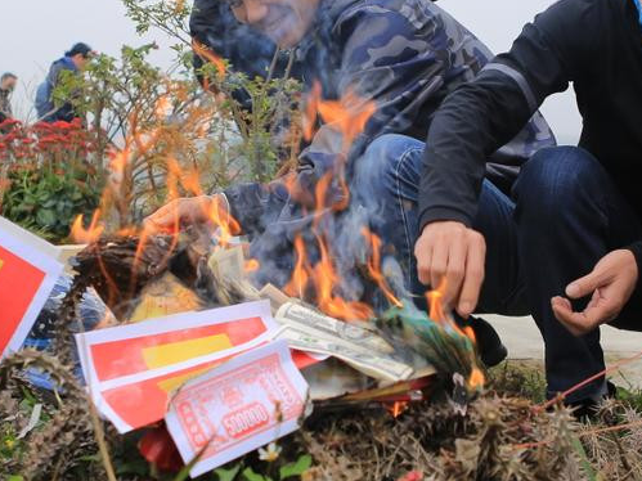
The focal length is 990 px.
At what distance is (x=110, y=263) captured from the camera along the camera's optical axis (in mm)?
2595

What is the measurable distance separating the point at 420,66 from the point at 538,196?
2.81 feet

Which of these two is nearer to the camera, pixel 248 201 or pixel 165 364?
pixel 165 364

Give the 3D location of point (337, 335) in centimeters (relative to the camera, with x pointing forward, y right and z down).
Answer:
(240, 4, 23)

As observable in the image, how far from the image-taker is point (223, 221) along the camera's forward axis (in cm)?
324

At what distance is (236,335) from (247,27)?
262 centimetres

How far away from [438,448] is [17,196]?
355 cm

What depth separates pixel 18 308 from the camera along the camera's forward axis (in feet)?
7.38

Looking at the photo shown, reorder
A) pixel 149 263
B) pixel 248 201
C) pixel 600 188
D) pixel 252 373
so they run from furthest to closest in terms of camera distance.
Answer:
pixel 248 201 > pixel 600 188 > pixel 149 263 > pixel 252 373

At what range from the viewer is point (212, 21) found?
5.04 meters

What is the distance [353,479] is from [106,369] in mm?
599

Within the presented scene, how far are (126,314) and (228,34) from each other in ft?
8.56

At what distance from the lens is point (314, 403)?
7.04ft

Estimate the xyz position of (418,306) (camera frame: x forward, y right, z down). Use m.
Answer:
(2.90, 0.28, 0.19)

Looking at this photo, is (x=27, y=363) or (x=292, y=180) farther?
(x=292, y=180)

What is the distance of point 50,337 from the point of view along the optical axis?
2575mm

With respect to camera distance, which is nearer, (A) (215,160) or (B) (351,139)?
(B) (351,139)

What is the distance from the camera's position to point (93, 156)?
508cm

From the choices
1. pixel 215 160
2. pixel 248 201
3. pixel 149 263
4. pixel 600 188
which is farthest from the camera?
pixel 215 160

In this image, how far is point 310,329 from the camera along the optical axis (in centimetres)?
240

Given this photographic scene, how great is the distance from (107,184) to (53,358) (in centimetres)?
266

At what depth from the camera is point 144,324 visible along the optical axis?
2299mm

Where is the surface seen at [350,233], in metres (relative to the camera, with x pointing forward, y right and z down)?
(3.50, 0.10, -0.03)
